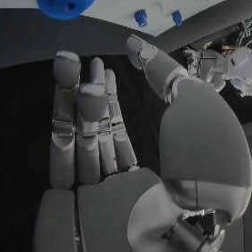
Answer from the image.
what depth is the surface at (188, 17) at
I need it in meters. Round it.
The depth is 0.25 m.
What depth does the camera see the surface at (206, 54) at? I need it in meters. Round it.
0.27 m or so.
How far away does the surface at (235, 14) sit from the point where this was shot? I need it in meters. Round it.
The depth is 0.26 m.
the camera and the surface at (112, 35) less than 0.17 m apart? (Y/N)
N
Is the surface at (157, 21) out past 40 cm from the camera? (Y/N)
N
